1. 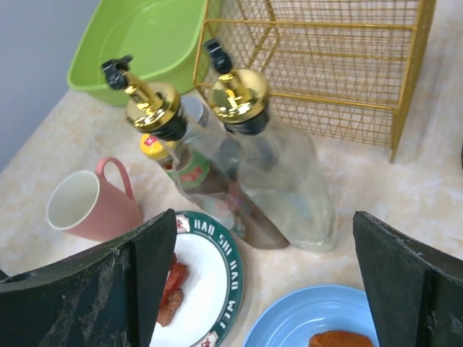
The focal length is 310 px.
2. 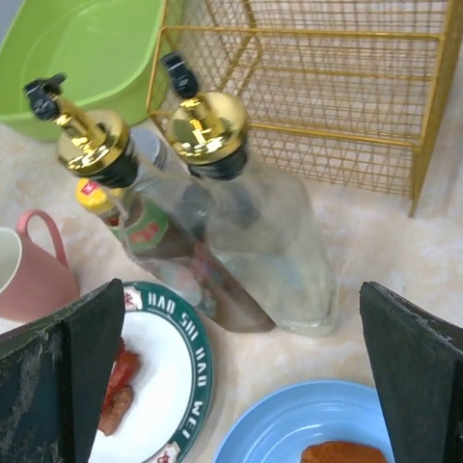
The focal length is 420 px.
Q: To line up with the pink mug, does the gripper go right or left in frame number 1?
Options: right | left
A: left
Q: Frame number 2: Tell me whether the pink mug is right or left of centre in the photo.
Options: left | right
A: left
